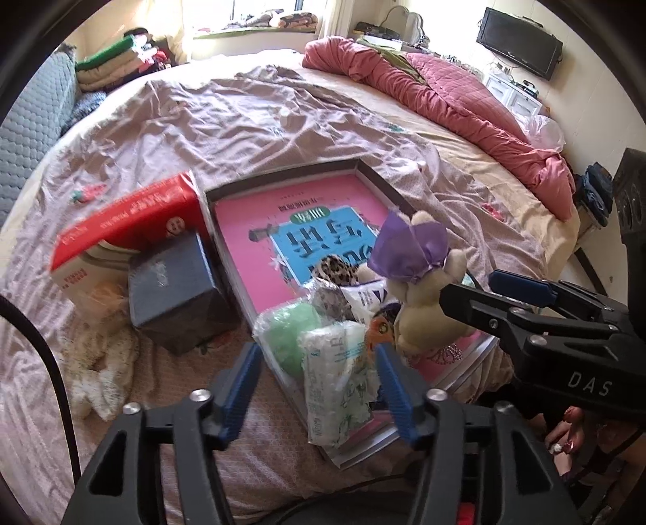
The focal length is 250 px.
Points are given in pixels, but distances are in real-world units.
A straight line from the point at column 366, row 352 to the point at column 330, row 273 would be 7.9 cm long.
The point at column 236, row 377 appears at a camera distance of 8.6 cm.
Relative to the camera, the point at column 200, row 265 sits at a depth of 17.4 cm.
